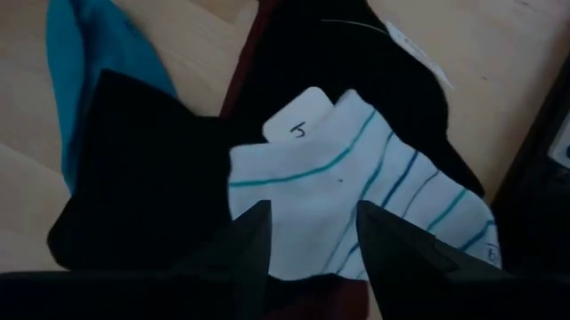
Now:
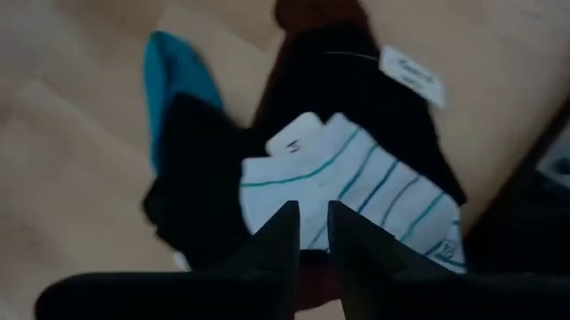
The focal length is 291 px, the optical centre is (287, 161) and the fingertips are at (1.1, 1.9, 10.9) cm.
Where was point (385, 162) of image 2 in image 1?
[405, 152]
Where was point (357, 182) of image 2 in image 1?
[379, 176]
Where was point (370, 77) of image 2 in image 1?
[383, 50]
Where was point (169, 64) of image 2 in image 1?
[90, 33]
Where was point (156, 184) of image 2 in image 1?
[69, 203]
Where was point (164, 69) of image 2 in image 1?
[81, 37]
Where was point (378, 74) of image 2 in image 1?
[392, 46]
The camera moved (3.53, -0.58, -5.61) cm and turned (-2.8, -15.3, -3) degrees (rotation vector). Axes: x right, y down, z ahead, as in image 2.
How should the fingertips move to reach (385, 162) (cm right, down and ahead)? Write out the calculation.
Match in image 1: (405, 152)
Lens distortion: small
Without the rotation = (405, 152) rotated by (2.8, 15.3, 3) degrees = (511, 144)
Parallax in x = 511 - 385 = 126 px
Pixels from centre = 511 - 287 = 224 px
Depth = (focal length * move right - pixels from centre * move ahead) / parallax = (291 * 3.53 - 224 * (-5.61)) / 126 = (1027.23 - (-1256.64)) / 126 = 2283.87 / 126 = 18.1 cm
Right of the camera = (x - centre x) * depth / focal length = (385 - 287) * 18.1 / 291 = 6.1 cm
Down from the camera = (y - centre y) * depth / focal length = (162 - 161) * 18.1 / 291 = 0.1 cm
From the fingertips = (right, down, depth) - fingertips = (6.1, 0.1, 18.1) - (1.1, 1.9, 10.9) = (5.0, -1.8, 7.2) cm
Between the fingers? no
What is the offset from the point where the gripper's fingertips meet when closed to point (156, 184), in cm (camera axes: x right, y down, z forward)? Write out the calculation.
Match in image 1: (69, 203)
Lens distortion: small
Without the rotation = (69, 203) rotated by (2.8, 15.3, 3) degrees = (172, 176)
Parallax in x = 172 - 156 = 16 px
Pixels from centre = 172 - 287 = -115 px
Depth = (focal length * move right - pixels from centre * move ahead) / parallax = (291 * 3.53 - (-115) * (-5.61)) / 16 = (1027.23 - 645.15) / 16 = 382.08 / 16 = 23.9 cm
Right of the camera = (x - centre x) * depth / focal length = (156 - 287) * 23.9 / 291 = -10.8 cm
Down from the camera = (y - centre y) * depth / focal length = (184 - 161) * 23.9 / 291 = 1.9 cm
From the fingertips = (right, down, depth) - fingertips = (-10.8, 1.9, 23.9) - (1.1, 1.9, 10.9) = (-11.9, 0.0, 13.0) cm
Between the fingers? no
